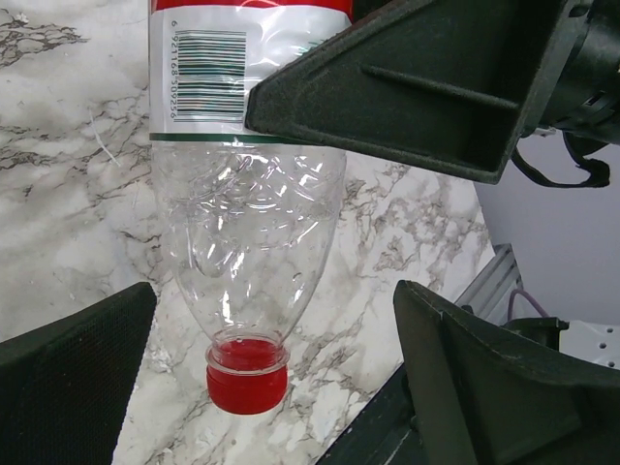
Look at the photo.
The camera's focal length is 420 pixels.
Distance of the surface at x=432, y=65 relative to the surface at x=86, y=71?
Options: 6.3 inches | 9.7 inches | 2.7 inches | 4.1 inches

9.7 inches

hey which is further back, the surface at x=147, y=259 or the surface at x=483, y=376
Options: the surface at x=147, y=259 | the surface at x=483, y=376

the surface at x=147, y=259

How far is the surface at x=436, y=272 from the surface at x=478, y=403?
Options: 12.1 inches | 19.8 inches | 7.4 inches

19.8 inches

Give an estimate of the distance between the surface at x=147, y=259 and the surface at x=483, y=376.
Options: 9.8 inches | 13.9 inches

9.8 inches

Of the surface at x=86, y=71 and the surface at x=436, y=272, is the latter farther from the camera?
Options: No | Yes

Yes

